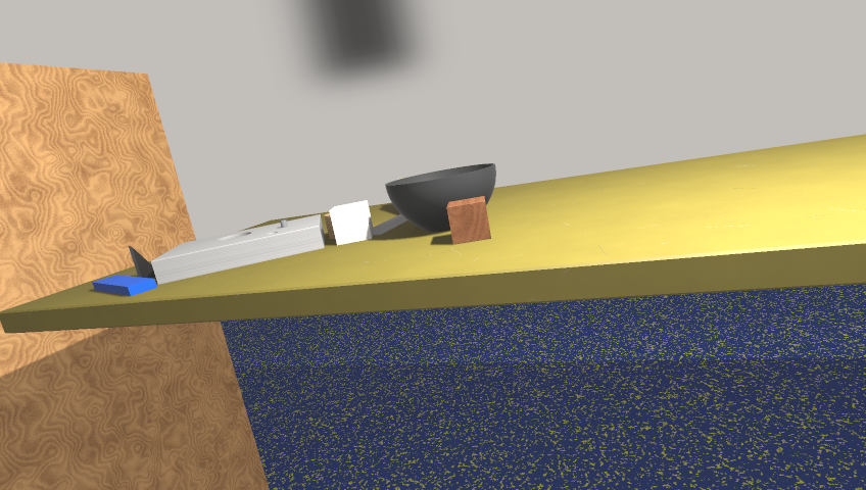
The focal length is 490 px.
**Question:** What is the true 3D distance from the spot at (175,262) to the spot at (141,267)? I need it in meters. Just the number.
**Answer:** 0.08

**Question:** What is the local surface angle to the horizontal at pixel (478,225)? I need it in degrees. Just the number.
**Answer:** 90

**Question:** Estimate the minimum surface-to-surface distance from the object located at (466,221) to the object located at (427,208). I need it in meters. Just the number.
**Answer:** 0.01

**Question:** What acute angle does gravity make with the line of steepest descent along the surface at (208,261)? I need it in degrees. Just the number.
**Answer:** 0

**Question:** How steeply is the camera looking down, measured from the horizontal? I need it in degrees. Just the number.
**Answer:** 12

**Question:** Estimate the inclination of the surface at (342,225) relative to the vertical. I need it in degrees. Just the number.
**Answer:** 0

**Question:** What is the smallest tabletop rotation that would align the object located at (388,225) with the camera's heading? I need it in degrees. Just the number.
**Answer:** 24

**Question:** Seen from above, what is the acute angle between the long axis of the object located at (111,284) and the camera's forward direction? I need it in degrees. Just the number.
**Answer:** 49

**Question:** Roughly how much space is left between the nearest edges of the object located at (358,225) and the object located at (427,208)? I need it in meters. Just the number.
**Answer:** 0.04

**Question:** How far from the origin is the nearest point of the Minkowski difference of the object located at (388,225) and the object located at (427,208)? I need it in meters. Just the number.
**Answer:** 0.04

